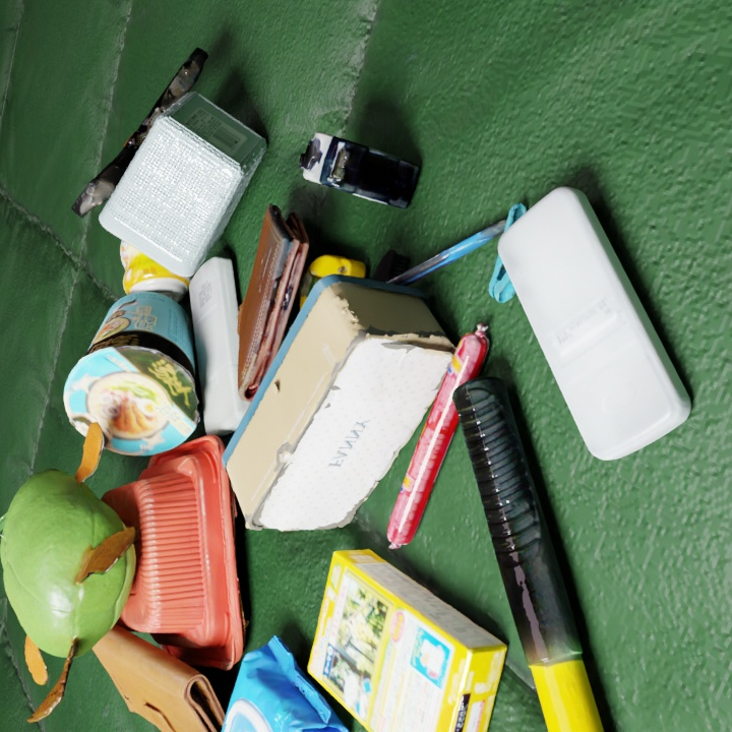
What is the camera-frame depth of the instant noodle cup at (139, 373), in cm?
80.3
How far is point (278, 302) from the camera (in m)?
0.66
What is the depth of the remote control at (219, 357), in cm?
78.8
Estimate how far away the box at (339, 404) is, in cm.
58.4
